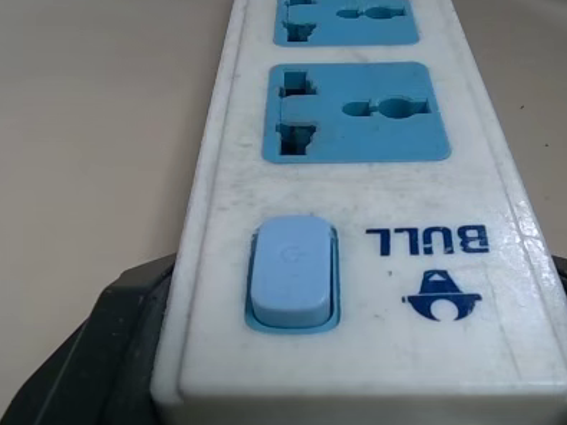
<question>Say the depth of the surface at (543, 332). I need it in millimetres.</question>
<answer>around 72 millimetres</answer>
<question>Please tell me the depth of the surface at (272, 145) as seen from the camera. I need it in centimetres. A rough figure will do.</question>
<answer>around 10 centimetres</answer>
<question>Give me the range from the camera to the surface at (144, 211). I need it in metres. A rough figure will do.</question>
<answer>around 0.14 metres</answer>
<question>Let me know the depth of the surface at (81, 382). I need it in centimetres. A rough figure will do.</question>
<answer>around 6 centimetres</answer>
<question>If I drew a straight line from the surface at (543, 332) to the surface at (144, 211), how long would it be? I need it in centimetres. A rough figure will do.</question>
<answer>around 9 centimetres</answer>
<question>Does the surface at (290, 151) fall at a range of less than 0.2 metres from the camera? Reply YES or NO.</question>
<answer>YES</answer>
